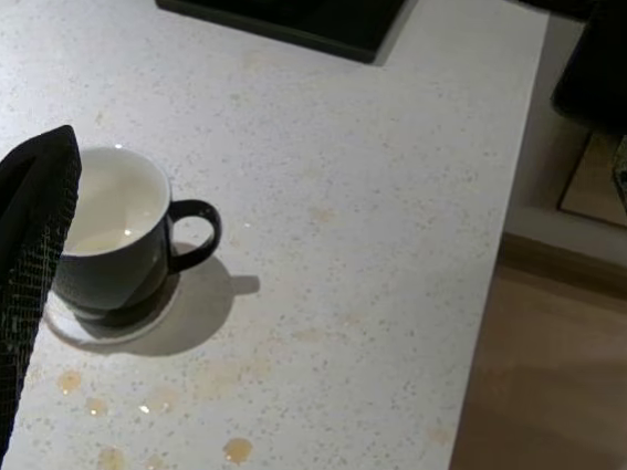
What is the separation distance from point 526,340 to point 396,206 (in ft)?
3.24

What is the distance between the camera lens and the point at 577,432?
1349 millimetres

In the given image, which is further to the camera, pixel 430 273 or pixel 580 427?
pixel 580 427

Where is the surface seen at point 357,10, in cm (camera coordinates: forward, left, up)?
(71.5, -4.3, 22.7)

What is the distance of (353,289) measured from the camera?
0.51 meters

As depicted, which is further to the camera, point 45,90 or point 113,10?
point 113,10

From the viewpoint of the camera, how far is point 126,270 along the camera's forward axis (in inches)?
16.85

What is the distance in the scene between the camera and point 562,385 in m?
1.41

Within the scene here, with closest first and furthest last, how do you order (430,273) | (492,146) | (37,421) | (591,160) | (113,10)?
1. (37,421)
2. (430,273)
3. (492,146)
4. (113,10)
5. (591,160)

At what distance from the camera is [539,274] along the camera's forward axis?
1566 millimetres

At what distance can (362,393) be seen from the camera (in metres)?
0.46

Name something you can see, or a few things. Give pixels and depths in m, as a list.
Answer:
- cup [122, 235]: 0.433 m
- black tray [355, 14]: 0.712 m
- white counter [300, 147]: 0.604 m

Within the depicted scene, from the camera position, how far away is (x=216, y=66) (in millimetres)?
664

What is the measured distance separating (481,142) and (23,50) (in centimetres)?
43.2

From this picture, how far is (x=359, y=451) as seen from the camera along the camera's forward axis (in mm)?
440

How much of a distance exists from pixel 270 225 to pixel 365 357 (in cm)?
12.9

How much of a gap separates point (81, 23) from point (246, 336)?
393mm

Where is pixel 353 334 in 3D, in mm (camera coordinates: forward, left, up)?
(491, -26, -66)
